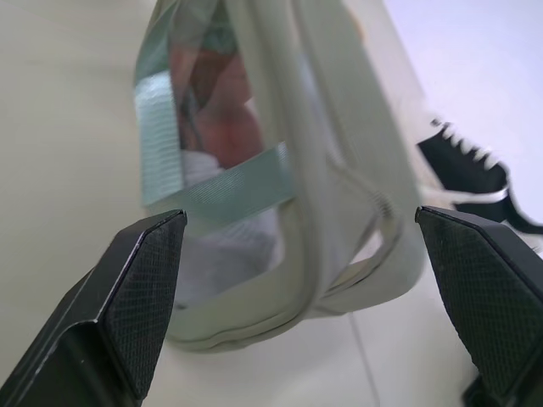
For this image, determine the depth of pixel (107, 271).
(1) 9.7 centimetres
(2) 6.4 centimetres
(2)
How far away from the viewer does pixel (100, 278) sit?
(1) 6.3 centimetres
(2) 3.3 centimetres
(1)
How far from the camera would you say pixel (498, 357) is?
(1) 2.9 centimetres
(2) 9.9 centimetres
(3) 6.6 centimetres
(4) 4.4 centimetres
(3)
What's the range from the camera to pixel (321, 250)?
(1) 5.4 centimetres
(2) 11.3 centimetres
(2)
Depth estimate for pixel (372, 259), please.
(1) 7.1 centimetres
(2) 12.9 centimetres
(3) 2.1 centimetres
(4) 3.9 centimetres
(2)
